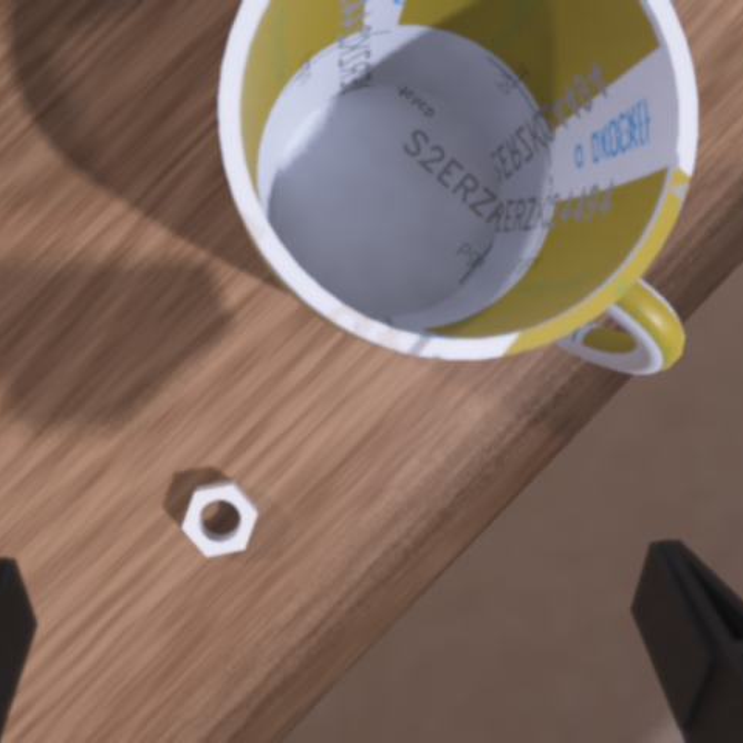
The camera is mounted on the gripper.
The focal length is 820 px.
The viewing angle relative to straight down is 8 degrees.
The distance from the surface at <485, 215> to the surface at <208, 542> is 12.9cm.
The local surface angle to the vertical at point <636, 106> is 3 degrees.
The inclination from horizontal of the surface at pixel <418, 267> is 0 degrees.
